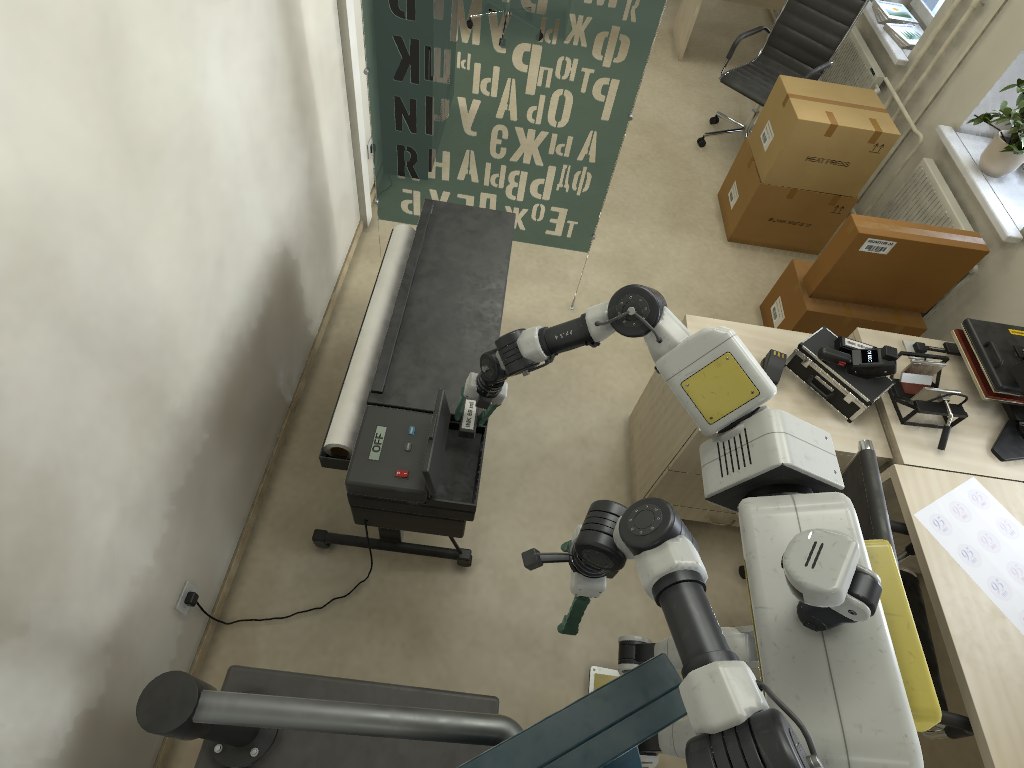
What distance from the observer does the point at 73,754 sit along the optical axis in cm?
130.3

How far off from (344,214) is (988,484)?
2768 mm

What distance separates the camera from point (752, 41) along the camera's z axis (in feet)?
17.156

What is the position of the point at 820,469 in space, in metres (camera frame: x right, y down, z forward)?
(0.520, 0.144, 0.976)

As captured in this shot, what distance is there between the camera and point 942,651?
7.339 feet

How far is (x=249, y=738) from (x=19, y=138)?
1174mm

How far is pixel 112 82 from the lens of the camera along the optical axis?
1114 mm

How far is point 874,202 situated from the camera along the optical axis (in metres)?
3.479

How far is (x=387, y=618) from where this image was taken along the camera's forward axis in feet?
6.733

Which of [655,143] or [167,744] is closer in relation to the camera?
[167,744]

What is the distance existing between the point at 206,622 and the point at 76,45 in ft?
5.487

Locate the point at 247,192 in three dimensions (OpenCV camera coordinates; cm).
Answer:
(-80.2, -58.1, 175.4)

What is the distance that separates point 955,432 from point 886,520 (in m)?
0.875

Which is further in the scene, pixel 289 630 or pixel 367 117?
pixel 367 117

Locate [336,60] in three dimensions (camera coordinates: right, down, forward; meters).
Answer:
(-0.723, -1.333, 2.383)

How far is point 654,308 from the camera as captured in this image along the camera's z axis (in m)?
1.088

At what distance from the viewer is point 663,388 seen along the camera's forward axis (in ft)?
7.306

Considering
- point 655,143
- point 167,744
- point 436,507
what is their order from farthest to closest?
point 655,143 → point 167,744 → point 436,507

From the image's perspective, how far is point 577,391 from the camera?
273.1cm

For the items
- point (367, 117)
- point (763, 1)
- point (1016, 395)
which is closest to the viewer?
point (1016, 395)

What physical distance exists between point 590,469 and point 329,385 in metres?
1.210

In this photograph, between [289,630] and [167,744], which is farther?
[289,630]

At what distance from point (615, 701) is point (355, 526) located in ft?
5.499
